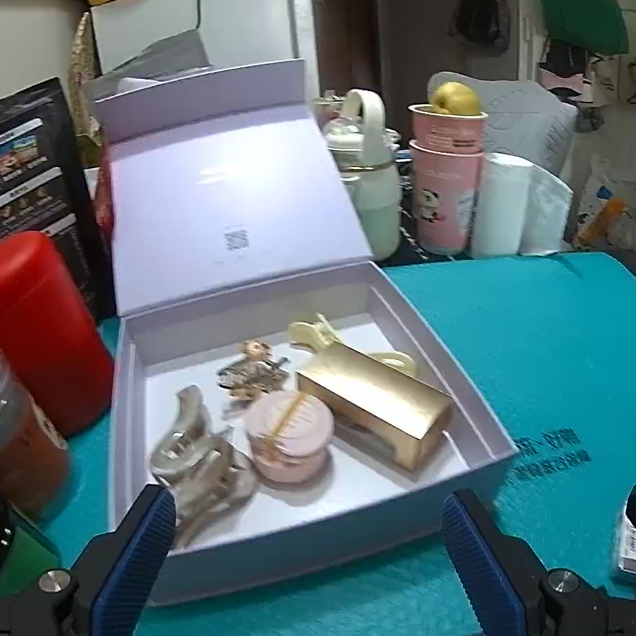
If the black pouch stays put, which way does the gold rectangular box at pixel (378, 412) go to reach it, right or left?
A) left
B) right
A
In the photo, compared with the cream clip at pixel (313, 331), is the mint flask down or up?
A) up
B) down
A
Which way does the cream clip at pixel (313, 331) need to move relative to the camera to reach the open lilac box at pixel (327, 535), farther or closer?
A) farther
B) closer
B
Image-space vertical direction needed to move the mint flask onto the round pink compact: up or down?
A) up
B) down
B
